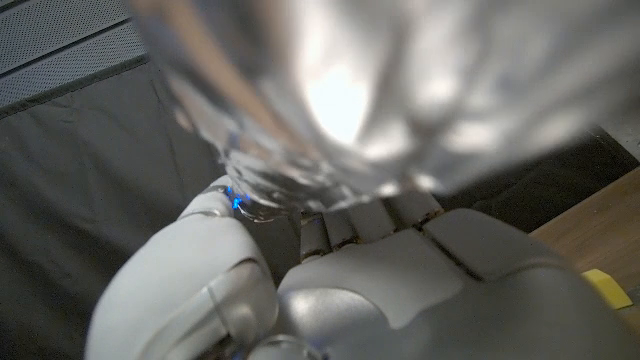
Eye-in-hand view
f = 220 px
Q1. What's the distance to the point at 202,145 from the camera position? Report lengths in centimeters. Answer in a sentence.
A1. The distance from the camera to the point at 202,145 is 56 cm.

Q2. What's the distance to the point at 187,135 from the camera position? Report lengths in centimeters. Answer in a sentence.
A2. The distance from the camera to the point at 187,135 is 57 cm.

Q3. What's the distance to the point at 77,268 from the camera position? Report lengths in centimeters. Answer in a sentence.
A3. The distance from the camera to the point at 77,268 is 50 cm.

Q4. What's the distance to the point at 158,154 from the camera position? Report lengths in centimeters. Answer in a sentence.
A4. The distance from the camera to the point at 158,154 is 56 cm.

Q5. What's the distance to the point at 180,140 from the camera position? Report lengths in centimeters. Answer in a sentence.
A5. The distance from the camera to the point at 180,140 is 57 cm.

